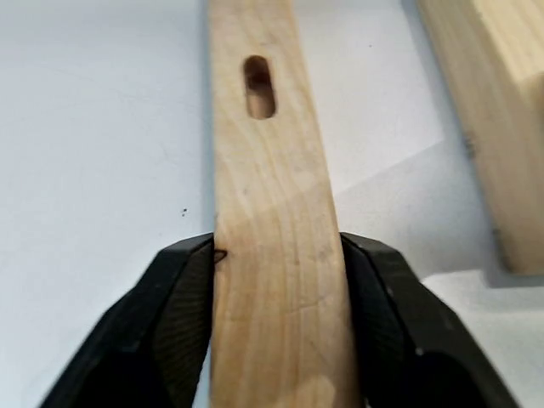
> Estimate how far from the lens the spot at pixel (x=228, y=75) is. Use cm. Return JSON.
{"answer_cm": 10.1}
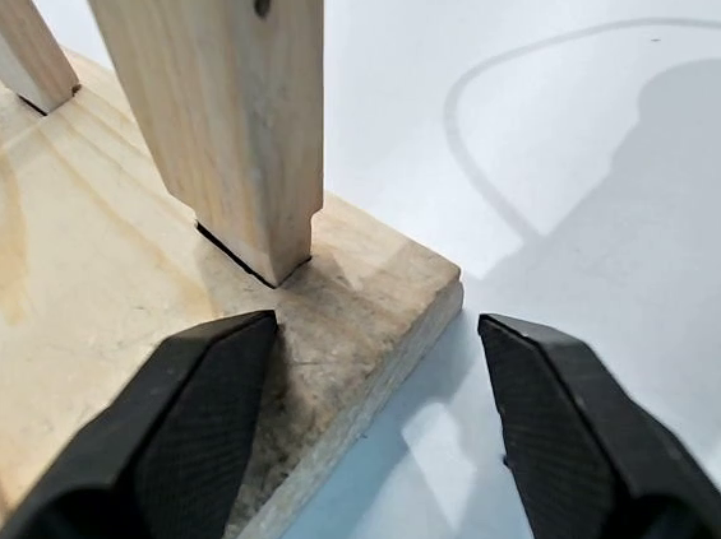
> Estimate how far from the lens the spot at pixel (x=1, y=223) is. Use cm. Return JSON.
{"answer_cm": 14.1}
